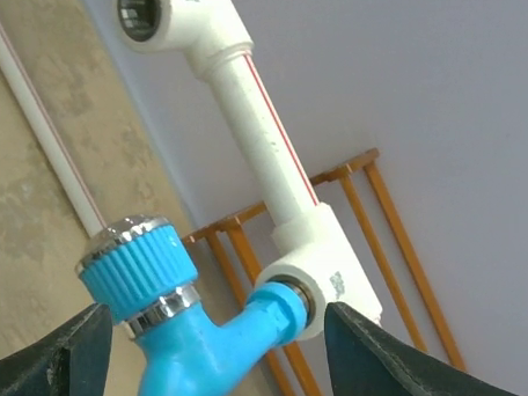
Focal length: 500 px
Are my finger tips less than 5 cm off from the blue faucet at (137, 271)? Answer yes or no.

yes

